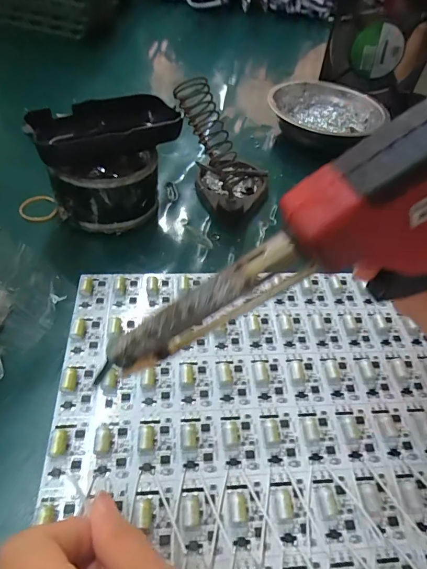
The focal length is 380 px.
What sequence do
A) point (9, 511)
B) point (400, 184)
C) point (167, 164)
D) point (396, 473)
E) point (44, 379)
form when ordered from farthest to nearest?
1. point (167, 164)
2. point (44, 379)
3. point (396, 473)
4. point (9, 511)
5. point (400, 184)

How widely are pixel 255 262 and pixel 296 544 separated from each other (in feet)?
0.457

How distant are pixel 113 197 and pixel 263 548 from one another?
23.5 cm

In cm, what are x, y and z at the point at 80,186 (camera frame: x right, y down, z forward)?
(-9.5, -7.0, 27.1)

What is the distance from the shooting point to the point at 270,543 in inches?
7.04

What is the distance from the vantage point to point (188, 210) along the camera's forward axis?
337mm

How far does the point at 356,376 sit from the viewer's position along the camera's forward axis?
0.238m

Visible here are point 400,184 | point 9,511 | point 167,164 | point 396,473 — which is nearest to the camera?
point 400,184

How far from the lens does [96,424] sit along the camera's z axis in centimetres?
20.7

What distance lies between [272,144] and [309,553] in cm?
36.5

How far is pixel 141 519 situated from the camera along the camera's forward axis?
0.569 ft

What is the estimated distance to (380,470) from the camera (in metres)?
0.204

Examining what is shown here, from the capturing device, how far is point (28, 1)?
597 mm

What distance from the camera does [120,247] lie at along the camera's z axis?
1.013 ft

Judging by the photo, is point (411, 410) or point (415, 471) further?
point (411, 410)

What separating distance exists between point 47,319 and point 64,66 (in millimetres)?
630

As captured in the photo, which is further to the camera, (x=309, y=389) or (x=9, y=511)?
(x=309, y=389)

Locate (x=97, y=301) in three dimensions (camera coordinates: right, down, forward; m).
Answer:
(-0.080, 0.012, 0.260)

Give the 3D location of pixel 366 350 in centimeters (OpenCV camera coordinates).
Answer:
(10.1, 4.4, 25.2)

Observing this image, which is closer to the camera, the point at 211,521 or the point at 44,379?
the point at 211,521

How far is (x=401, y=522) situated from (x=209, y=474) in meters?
0.098

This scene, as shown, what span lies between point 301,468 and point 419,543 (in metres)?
0.062

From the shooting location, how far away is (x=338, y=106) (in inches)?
17.17
